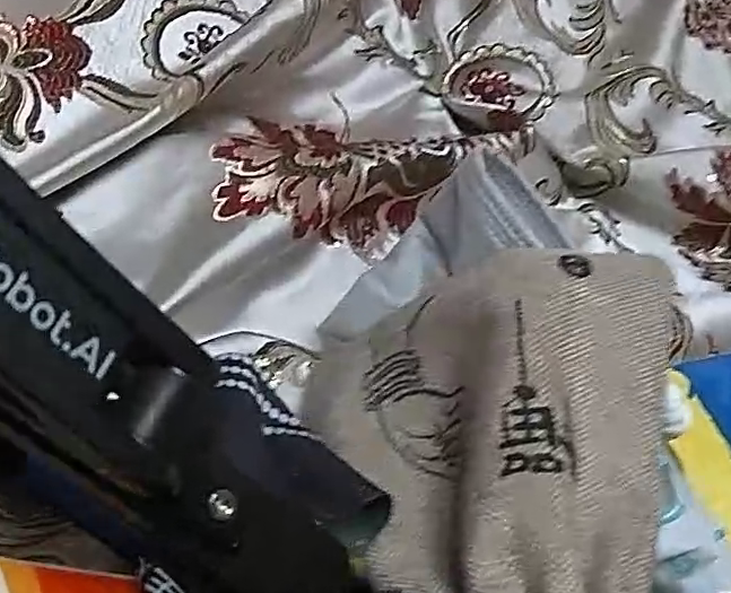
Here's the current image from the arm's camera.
(1) I'm trying to tell which is farther from the camera, the spot at x=627, y=247 or the spot at x=489, y=313.
Solution: The spot at x=627, y=247, it's more distant.
(2) Which of the spot at x=504, y=15 or the spot at x=455, y=350 is the shorter distance from the camera?
Solution: It looks like the spot at x=455, y=350 is nearer.
(3) how far is it the spot at x=455, y=350 to the spot at x=618, y=328
In cm, please.
Solution: About 3.8 centimeters, straight-line.
(4) camera to the spot at x=231, y=268 distance pls
In cm, please.
Solution: Roughly 27.5 centimeters from the viewpoint.
(5) what is distance of the spot at x=71, y=555 to the camera
In cm, please.
Solution: Around 18.0 centimeters.
(6) If you stretched a string from the spot at x=71, y=555 straight to the spot at x=504, y=15, how long would it be (cm)?
Solution: Roughly 40.6 centimeters in a straight line.
